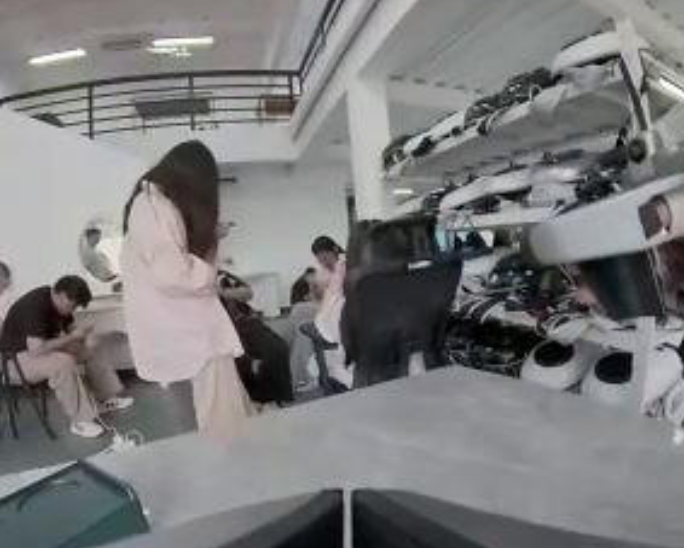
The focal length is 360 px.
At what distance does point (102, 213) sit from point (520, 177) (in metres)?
3.713

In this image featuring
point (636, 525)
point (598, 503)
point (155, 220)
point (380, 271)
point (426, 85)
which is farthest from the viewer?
point (426, 85)

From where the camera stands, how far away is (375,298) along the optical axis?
1.345 m

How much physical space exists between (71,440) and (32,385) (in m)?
0.478

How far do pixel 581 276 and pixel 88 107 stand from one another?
6384 millimetres

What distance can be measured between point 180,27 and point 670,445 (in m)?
8.053

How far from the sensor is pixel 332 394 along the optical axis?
65.78 inches

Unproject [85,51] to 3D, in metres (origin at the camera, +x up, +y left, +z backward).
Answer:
(4.614, 5.125, -5.983)

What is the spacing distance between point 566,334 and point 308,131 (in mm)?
4202

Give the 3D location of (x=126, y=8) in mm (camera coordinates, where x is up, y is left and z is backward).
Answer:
(4942, 3879, -5395)

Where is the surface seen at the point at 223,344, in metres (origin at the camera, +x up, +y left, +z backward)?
(-0.243, 0.419, -1.233)

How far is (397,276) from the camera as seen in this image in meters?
1.351

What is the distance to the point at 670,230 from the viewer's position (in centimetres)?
16.0

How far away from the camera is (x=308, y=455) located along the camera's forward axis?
0.550 m

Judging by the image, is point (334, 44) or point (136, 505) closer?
point (136, 505)

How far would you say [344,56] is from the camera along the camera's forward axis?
10.268 ft

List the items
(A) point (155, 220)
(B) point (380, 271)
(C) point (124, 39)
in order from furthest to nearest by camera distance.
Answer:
(C) point (124, 39) > (B) point (380, 271) > (A) point (155, 220)

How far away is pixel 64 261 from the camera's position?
3.148 meters

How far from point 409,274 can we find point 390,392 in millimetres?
643

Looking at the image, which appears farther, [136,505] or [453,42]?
[453,42]

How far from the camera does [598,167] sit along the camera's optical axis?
1.204 meters

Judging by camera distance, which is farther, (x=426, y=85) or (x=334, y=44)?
(x=426, y=85)

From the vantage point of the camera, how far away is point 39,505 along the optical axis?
0.997ft
